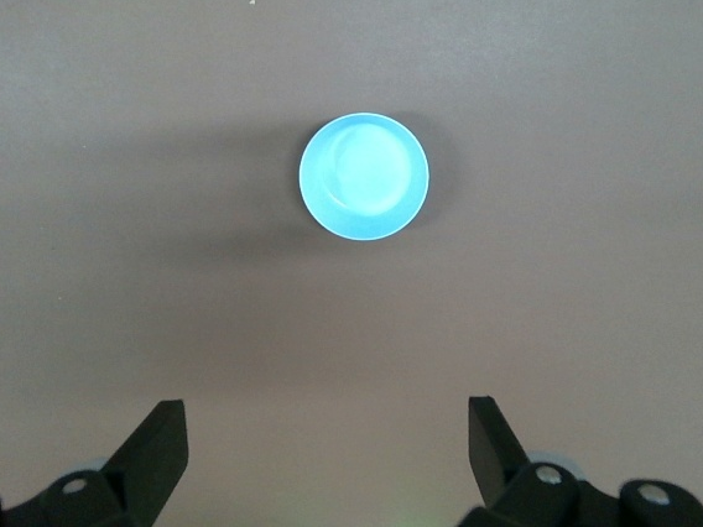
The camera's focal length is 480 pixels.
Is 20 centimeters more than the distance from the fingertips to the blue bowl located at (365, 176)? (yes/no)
no
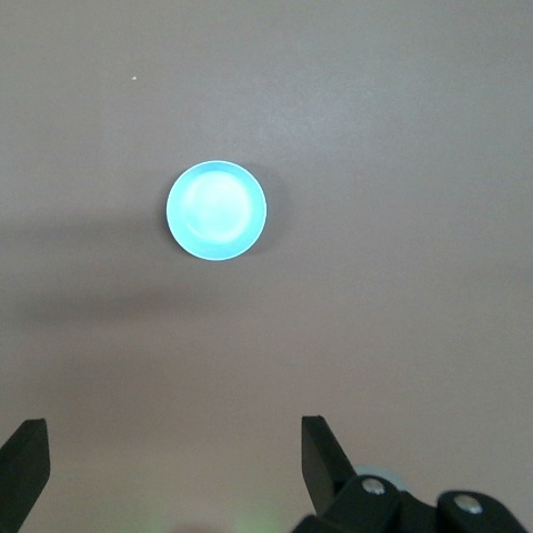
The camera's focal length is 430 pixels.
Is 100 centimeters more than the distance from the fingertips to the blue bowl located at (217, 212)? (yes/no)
yes
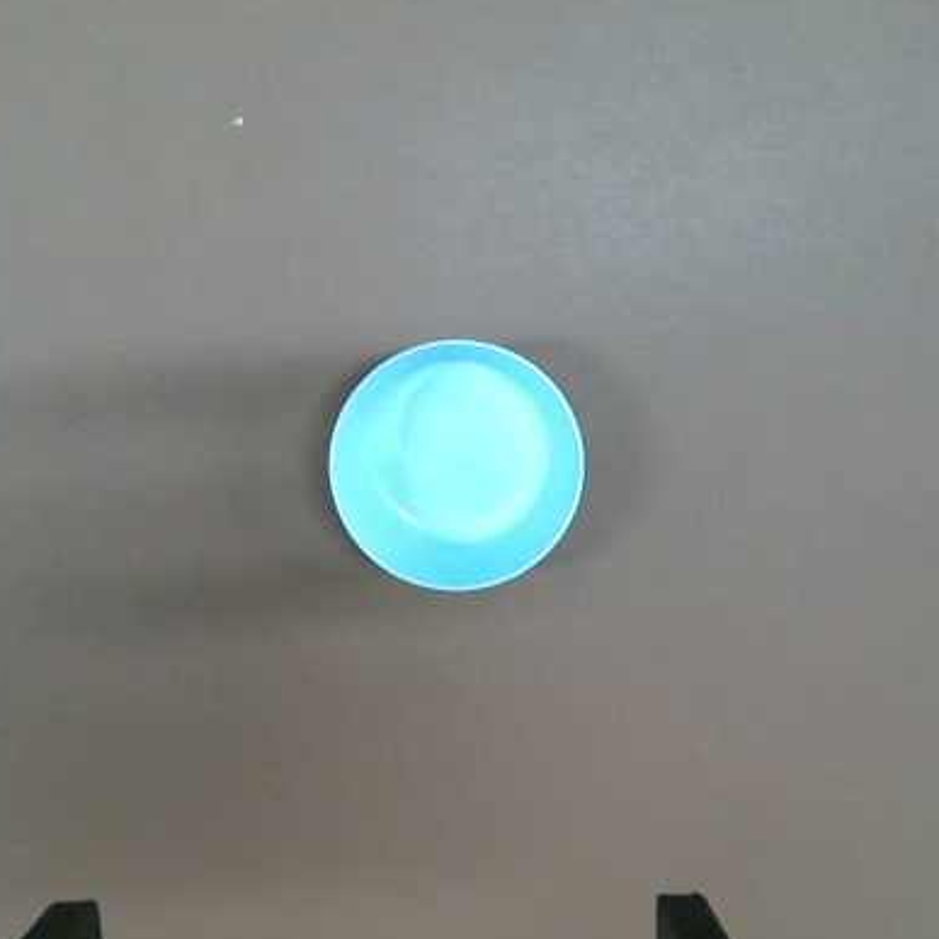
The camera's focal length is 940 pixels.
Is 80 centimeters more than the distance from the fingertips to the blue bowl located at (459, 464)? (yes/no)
yes
